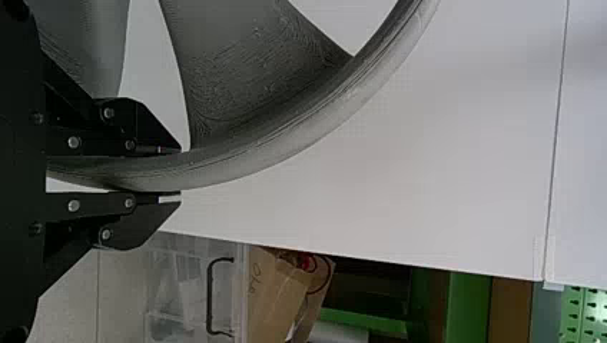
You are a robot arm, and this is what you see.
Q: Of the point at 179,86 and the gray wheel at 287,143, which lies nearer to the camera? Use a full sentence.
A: Weighing the point at 179,86 against the gray wheel at 287,143 for camera distance, the nearer is the gray wheel at 287,143.
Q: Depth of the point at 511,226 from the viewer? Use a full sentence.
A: Relative to the camera, the point at 511,226 sits at a depth of 34.6 centimeters.
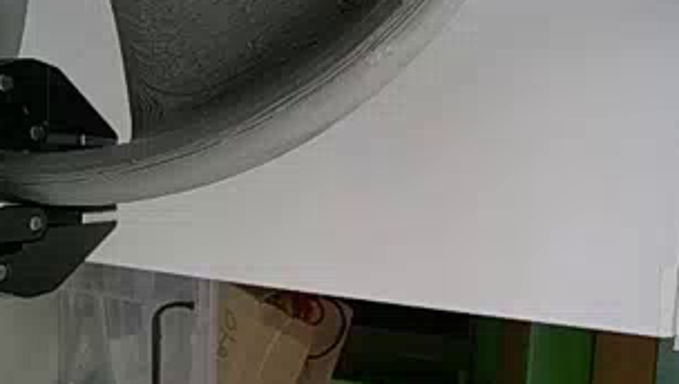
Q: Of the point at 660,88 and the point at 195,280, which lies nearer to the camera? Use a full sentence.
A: Weighing the point at 660,88 against the point at 195,280 for camera distance, the nearer is the point at 660,88.
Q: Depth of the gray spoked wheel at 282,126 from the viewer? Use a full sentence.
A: Relative to the camera, the gray spoked wheel at 282,126 sits at a depth of 11.3 centimeters.
